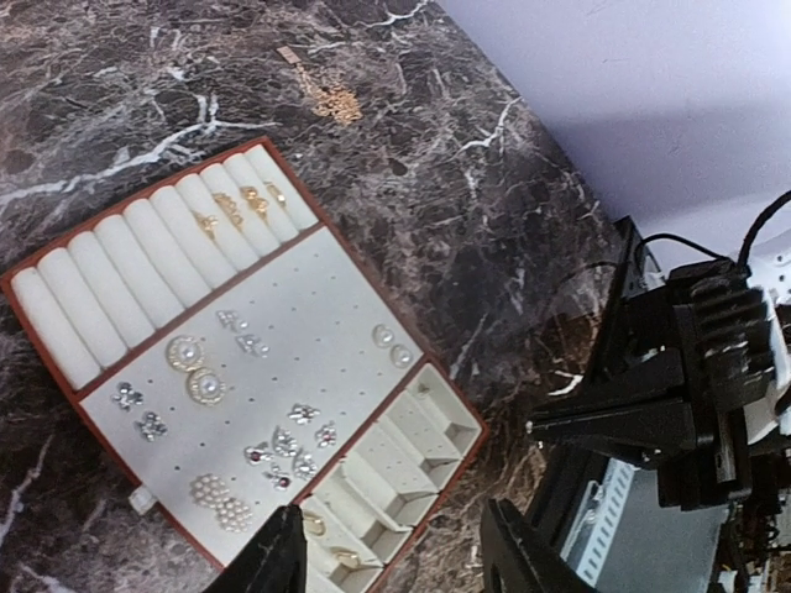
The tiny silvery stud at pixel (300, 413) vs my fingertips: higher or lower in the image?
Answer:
higher
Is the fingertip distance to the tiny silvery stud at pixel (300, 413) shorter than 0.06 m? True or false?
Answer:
false
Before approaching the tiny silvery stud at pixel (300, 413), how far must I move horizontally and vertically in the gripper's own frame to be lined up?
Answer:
left by 0.040 m; down by 0.031 m
